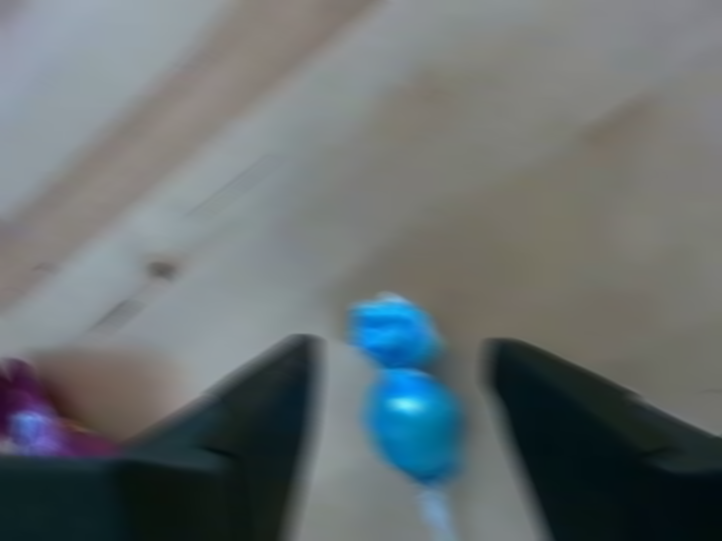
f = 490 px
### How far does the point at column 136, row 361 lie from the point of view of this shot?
Approx. 14.0 cm

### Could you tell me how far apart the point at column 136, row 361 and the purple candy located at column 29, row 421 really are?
Approx. 3.9 cm

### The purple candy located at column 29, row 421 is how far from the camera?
Approx. 14.4 cm

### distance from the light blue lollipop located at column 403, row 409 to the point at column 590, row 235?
Approx. 5.2 cm

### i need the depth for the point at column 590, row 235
Approx. 9.5 cm

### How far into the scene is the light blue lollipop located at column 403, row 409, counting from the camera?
Approx. 10.3 cm

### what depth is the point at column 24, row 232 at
Approx. 14.2 cm

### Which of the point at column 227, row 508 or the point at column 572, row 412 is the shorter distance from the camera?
The point at column 227, row 508

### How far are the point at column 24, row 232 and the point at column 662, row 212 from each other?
Approx. 16.2 cm

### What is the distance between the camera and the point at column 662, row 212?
Approx. 9.0 cm

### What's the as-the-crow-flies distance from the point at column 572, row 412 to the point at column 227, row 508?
Approx. 5.1 cm

